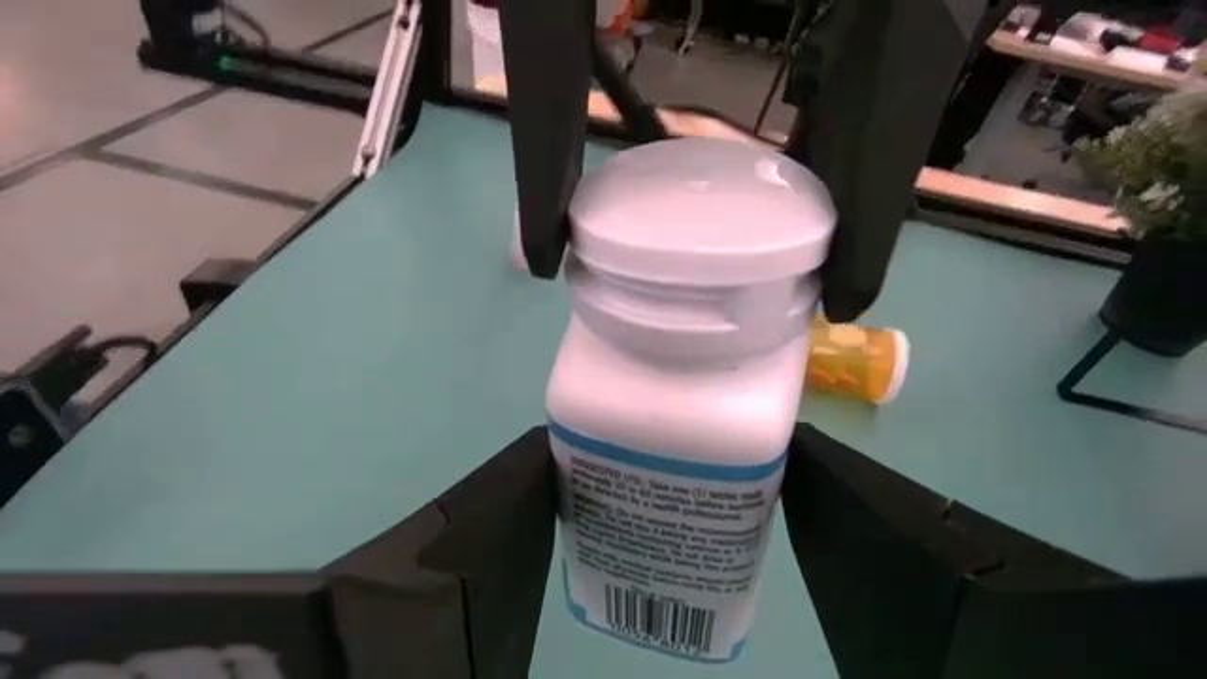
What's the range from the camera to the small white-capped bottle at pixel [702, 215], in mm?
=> It's about 84 millimeters away.
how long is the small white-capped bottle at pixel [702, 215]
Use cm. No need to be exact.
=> Somewhere around 9 centimeters.
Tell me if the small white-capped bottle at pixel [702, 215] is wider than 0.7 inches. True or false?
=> True.
